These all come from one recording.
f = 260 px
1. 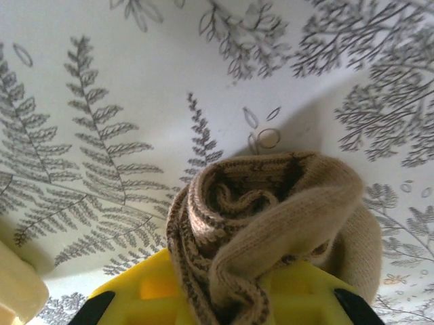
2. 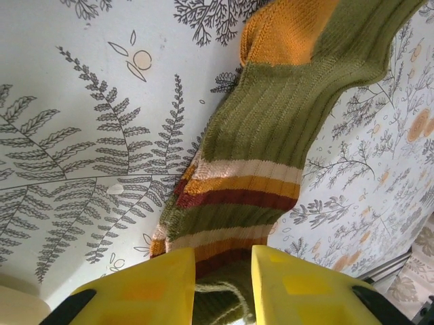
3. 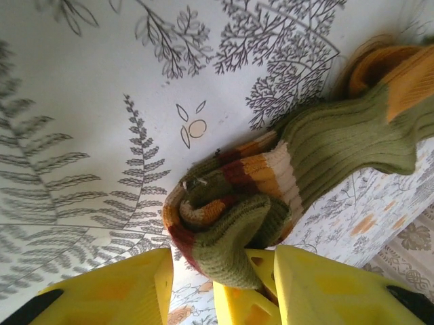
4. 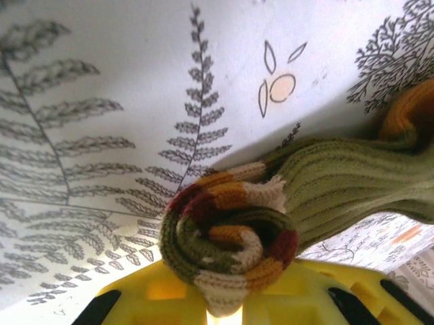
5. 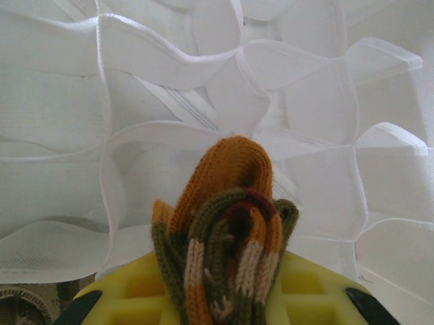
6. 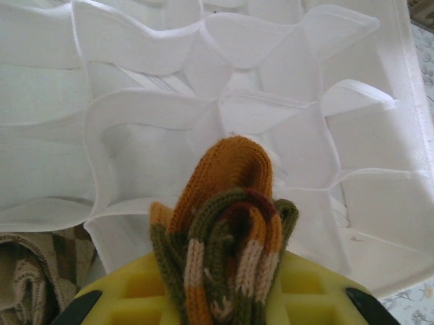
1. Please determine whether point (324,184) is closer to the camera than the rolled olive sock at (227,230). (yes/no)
no
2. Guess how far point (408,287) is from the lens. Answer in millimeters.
179 mm
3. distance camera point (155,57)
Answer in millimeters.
190 mm
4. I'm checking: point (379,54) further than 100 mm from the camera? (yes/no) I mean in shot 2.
yes
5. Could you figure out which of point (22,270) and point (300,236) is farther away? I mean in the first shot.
point (22,270)
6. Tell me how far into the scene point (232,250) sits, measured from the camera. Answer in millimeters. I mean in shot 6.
69 mm
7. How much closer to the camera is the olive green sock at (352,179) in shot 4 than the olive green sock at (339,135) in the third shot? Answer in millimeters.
39 mm
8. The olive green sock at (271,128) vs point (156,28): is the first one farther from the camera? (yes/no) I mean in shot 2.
yes
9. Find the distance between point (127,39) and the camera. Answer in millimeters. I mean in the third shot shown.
64 mm
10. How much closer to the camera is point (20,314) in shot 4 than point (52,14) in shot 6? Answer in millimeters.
60 mm
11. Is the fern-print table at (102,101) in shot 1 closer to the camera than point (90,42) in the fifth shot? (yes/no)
yes
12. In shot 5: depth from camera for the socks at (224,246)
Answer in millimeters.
70 mm
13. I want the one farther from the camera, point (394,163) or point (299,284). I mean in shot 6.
point (394,163)
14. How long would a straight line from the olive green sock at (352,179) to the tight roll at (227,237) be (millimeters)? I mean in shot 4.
45 mm
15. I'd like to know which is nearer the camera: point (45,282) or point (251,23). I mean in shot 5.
point (45,282)
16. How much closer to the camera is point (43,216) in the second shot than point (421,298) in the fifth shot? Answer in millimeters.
85 mm
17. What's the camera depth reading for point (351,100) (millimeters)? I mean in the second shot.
197 mm
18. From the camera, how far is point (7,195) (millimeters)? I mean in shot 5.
175 mm
